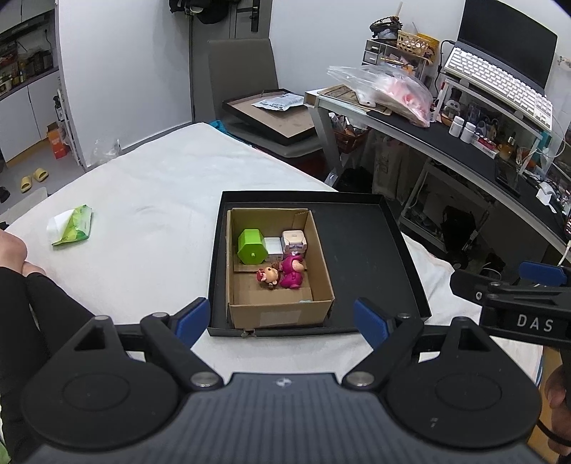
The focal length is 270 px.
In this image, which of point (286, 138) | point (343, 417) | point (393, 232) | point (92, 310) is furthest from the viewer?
point (286, 138)

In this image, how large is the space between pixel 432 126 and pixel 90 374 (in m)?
0.819

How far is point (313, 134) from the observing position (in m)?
1.017

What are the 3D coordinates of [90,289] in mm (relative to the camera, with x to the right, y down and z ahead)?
(-408, 109, 447)

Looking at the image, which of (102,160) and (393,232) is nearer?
(393,232)

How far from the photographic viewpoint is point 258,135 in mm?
985

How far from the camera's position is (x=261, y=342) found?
0.422 metres

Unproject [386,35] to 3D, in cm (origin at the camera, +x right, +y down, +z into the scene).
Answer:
(36.6, -71.9, 68.6)

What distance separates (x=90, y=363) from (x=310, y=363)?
400 mm

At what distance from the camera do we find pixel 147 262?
0.508m

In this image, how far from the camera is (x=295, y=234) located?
52.7 centimetres

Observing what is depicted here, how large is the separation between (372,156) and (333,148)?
0.324 m

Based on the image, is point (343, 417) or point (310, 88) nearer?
point (343, 417)

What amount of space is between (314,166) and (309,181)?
41.2 cm

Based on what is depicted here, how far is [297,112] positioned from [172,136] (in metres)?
0.566

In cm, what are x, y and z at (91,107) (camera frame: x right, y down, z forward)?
(-123.5, -84.1, 122.7)

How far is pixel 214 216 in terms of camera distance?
617mm

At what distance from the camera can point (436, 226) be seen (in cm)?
95.1

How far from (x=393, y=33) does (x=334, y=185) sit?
2.217 ft

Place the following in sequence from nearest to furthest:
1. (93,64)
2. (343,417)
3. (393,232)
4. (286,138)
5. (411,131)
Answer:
1. (343,417)
2. (411,131)
3. (393,232)
4. (286,138)
5. (93,64)

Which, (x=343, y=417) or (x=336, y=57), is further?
(x=336, y=57)

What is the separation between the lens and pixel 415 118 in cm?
57.3

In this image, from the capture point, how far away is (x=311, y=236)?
0.495 m
